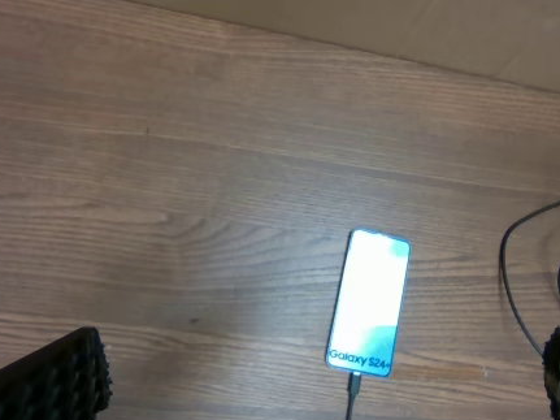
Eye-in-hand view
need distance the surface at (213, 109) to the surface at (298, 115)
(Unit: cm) About 10.3 centimetres, straight-line.
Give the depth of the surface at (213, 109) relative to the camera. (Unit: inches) 20.2 inches.
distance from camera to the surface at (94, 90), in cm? 50.0 centimetres.
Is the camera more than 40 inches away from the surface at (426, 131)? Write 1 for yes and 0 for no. 0
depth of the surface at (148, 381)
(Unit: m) Close to 0.446 metres.
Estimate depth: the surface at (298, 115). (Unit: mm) 525 millimetres, roughly.
